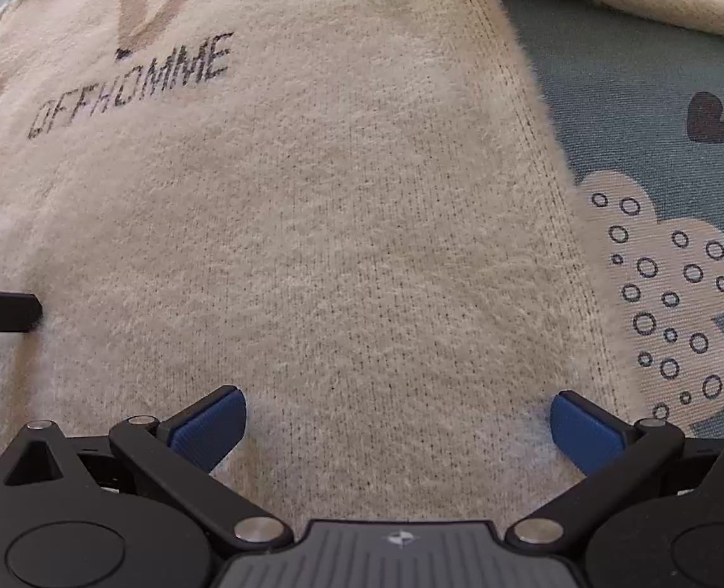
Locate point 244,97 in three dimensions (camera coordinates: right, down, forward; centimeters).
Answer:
(-5.7, -9.3, 20.9)

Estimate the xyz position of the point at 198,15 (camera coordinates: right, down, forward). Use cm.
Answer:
(-10.5, -17.1, 24.7)

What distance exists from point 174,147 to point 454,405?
0.169m

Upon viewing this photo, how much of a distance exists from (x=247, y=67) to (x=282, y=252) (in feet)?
0.367

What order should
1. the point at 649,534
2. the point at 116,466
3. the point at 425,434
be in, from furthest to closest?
the point at 425,434, the point at 116,466, the point at 649,534

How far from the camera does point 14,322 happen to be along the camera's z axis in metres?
0.174

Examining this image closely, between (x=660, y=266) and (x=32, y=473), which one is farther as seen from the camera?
(x=660, y=266)

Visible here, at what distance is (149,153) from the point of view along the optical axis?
0.208 meters

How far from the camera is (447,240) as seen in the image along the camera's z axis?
0.545 ft

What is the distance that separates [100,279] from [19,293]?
2.28 inches

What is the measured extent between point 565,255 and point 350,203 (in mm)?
81

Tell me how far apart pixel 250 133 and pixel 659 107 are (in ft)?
0.631

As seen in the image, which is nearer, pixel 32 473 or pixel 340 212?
pixel 32 473

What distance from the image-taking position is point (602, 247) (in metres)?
0.164

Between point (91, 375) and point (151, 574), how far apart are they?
14.9 centimetres

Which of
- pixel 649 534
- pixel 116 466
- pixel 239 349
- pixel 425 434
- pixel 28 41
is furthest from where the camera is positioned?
pixel 28 41

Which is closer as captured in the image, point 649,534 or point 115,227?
point 649,534

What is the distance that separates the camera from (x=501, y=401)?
5.68 inches

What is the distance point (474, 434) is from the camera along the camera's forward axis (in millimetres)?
142

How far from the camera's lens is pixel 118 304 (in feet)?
0.591

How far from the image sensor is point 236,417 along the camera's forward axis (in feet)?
0.406

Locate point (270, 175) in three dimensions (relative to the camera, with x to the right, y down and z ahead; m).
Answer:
(-0.038, -0.048, 0.189)

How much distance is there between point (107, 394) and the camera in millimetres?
167
